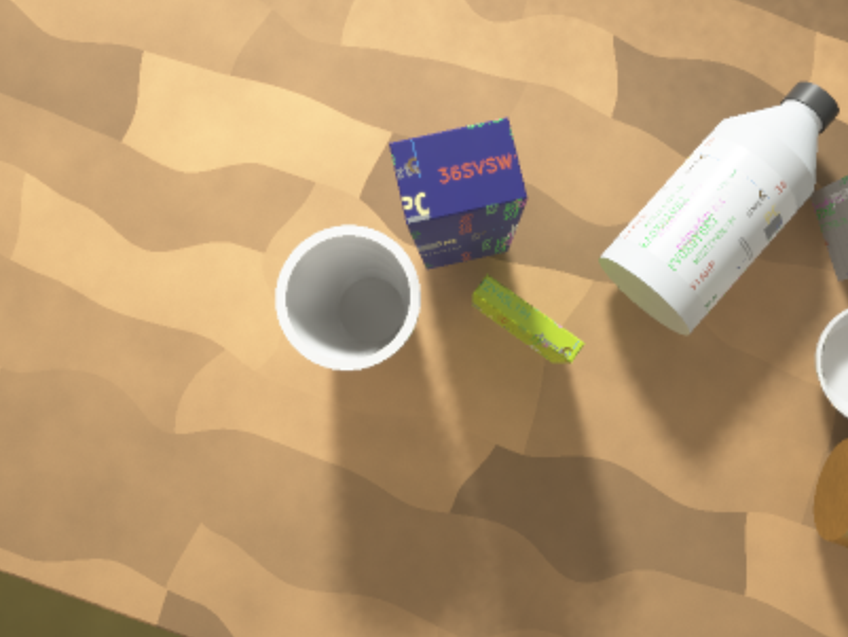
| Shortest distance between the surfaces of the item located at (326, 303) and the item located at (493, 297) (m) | 0.026 |
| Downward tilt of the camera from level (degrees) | 86 |
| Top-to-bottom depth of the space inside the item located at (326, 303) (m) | 0.101 |
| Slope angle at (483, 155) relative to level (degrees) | 0 |
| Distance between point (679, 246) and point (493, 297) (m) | 0.108 |
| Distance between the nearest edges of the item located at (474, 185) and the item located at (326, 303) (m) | 0.006 |
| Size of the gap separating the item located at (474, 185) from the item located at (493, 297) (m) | 0.019 |
